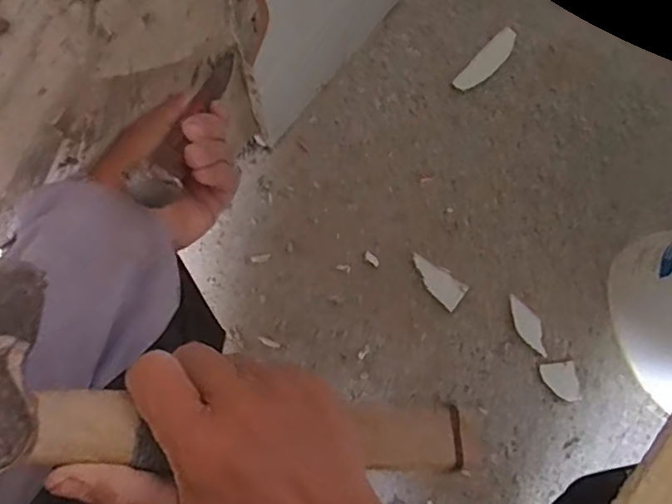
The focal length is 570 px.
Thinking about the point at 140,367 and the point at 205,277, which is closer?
the point at 140,367

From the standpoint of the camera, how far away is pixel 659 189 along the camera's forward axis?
0.664 meters

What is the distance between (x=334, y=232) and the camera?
25.87 inches

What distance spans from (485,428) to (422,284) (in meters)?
0.169

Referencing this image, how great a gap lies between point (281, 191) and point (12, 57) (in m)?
0.395

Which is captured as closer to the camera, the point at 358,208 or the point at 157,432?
the point at 157,432

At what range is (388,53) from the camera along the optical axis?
0.701 metres

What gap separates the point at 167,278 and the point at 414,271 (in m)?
0.345

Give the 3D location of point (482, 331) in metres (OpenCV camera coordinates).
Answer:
(0.163, 0.088, 0.634)

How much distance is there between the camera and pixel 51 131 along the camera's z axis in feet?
1.138

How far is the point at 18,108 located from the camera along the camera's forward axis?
0.309m

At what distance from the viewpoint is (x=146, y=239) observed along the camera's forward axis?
0.345 m

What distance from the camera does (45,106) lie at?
0.324 meters

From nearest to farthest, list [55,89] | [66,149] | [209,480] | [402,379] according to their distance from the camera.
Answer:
[209,480], [55,89], [66,149], [402,379]

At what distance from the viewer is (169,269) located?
354mm

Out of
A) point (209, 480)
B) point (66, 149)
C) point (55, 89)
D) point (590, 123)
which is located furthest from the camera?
point (590, 123)

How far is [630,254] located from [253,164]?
442mm

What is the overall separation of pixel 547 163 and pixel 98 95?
507 millimetres

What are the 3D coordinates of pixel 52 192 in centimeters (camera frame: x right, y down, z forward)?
(-16.8, -3.5, 34.0)

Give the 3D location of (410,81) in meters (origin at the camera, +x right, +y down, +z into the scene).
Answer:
(0.090, -0.208, 0.695)

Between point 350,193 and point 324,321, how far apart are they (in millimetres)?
151

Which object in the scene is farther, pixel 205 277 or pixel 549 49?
pixel 549 49

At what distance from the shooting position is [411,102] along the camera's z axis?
689 mm
